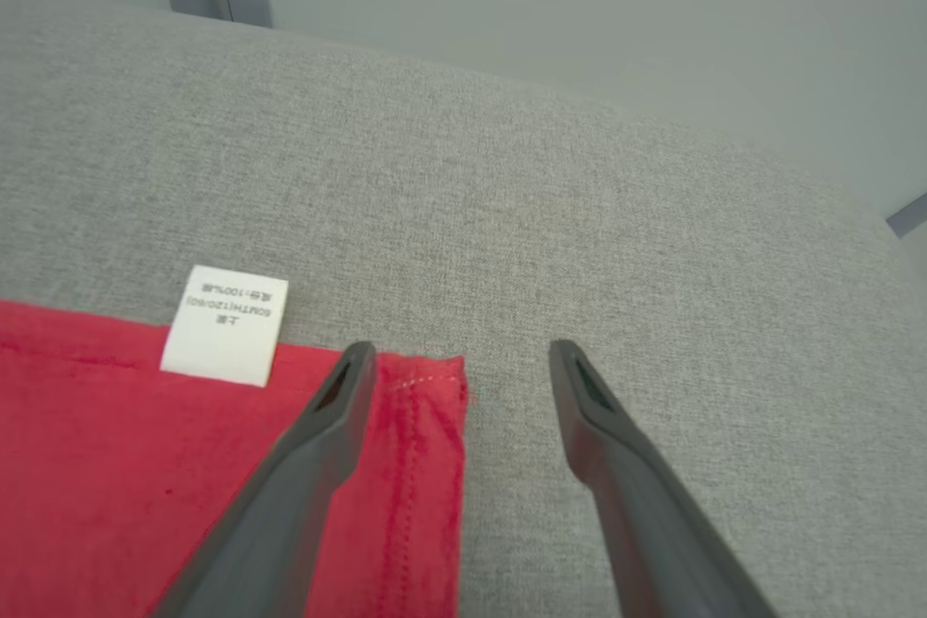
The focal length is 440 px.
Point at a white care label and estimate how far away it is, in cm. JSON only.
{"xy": [224, 323], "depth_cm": 12.2}
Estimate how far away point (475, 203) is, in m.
0.177
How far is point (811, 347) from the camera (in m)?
0.182
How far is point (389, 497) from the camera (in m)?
0.117
